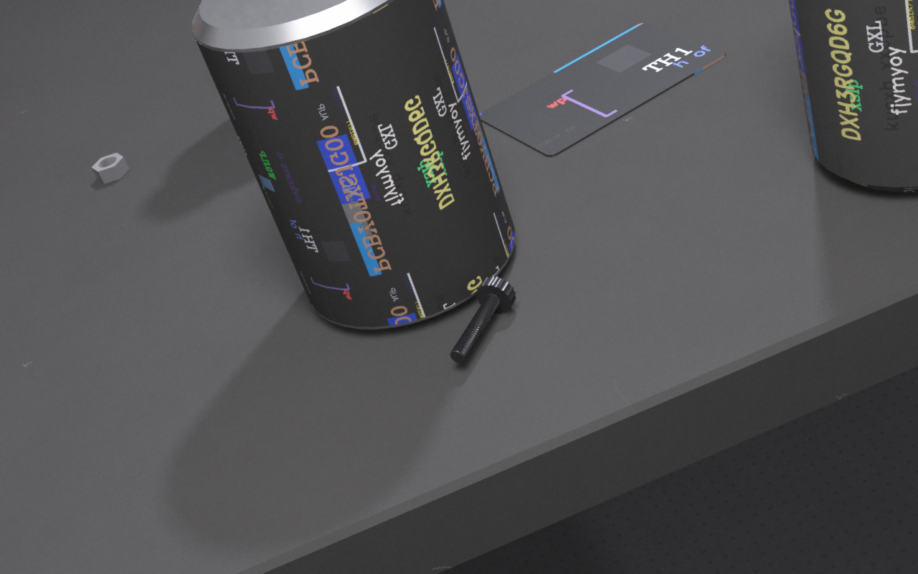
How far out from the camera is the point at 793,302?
0.385 meters

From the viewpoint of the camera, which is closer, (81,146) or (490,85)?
(490,85)

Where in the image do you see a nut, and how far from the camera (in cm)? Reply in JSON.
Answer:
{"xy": [110, 168], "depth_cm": 57.4}

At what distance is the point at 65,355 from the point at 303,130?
149 mm

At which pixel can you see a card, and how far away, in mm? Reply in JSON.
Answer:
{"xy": [599, 87], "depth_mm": 519}

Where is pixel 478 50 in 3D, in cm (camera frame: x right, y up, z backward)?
(0.8, 10.3, -57.9)

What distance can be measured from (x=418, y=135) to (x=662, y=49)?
0.174 metres

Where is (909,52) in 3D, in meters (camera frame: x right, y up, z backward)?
(0.127, 0.066, -0.377)

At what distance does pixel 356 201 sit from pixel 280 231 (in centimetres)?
4.0

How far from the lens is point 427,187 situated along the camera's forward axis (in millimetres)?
400

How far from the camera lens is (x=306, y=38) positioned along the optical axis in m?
0.366

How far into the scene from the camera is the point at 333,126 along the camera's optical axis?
0.382 meters

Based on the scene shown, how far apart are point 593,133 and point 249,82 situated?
159 millimetres

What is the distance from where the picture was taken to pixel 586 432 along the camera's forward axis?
368 mm

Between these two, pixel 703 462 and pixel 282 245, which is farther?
pixel 703 462

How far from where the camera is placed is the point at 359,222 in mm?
401

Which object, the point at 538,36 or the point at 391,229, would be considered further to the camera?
the point at 538,36

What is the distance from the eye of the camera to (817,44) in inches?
15.49

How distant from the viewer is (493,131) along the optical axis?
0.517 meters
